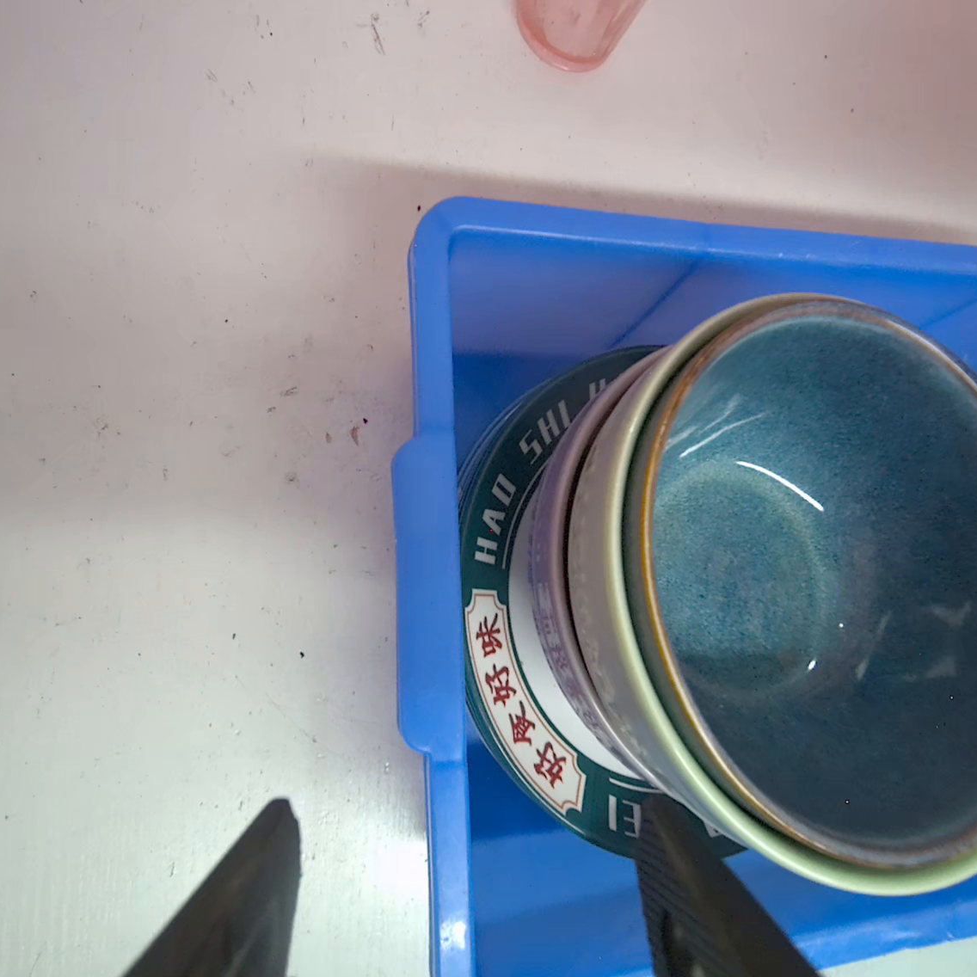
Seen in this image, does the gripper lie left or right of the lettered plate at column 489, row 536? left
Would a robot that picked up the lettered plate at column 489, row 536 and carried it to the pale green bowl at column 892, row 880 need to move it farther from the camera or closer to the camera? closer
right or left: where does the lettered plate at column 489, row 536 have to go to get to the pale green bowl at column 892, row 880? right
If I nudge the gripper to the left, will it move toward the dark blue bowl at column 846, row 581? Answer yes or no. no
